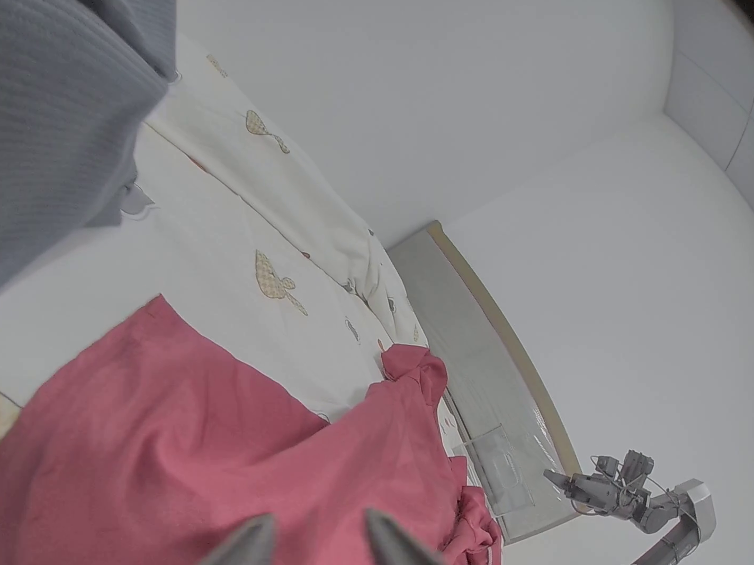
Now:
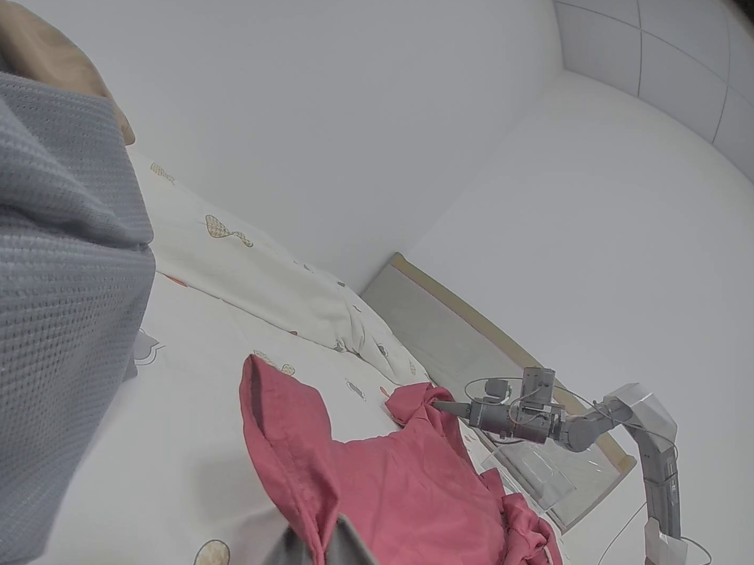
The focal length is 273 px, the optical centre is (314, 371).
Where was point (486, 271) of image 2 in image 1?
[519, 270]
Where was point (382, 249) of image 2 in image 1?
[419, 214]
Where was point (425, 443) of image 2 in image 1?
[410, 404]
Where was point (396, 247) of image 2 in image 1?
[435, 216]
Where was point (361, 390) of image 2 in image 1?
[358, 334]
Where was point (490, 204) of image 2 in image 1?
[545, 207]
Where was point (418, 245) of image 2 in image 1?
[460, 222]
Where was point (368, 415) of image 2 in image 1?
[358, 359]
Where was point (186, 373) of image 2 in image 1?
[174, 240]
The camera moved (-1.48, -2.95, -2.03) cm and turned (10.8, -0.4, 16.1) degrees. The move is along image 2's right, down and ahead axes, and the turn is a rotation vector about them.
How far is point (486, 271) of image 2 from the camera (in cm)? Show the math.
Match in image 1: (519, 270)
Lens distortion: too large to triangulate
Depth by eye ≈ 120.9 cm
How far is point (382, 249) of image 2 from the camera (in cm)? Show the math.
Match in image 1: (419, 214)
Lens distortion: too large to triangulate
Depth by eye ≈ 130.8 cm
